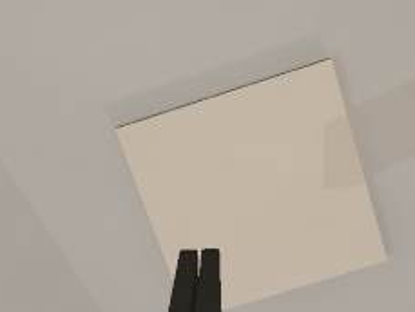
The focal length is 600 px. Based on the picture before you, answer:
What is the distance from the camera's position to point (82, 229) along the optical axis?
23.5cm

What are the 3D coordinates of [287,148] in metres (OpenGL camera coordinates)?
(0.029, 0.003, -0.221)

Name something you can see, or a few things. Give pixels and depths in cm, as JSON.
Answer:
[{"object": "tile", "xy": [258, 184], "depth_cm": 22.5}]

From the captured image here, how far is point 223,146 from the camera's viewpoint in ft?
0.73

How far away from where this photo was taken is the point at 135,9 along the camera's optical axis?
0.21m

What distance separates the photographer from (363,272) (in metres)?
0.24

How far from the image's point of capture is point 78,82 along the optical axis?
22.1cm

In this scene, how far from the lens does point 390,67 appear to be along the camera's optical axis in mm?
217

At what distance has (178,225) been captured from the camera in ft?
0.75

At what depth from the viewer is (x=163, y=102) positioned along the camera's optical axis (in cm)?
22.2
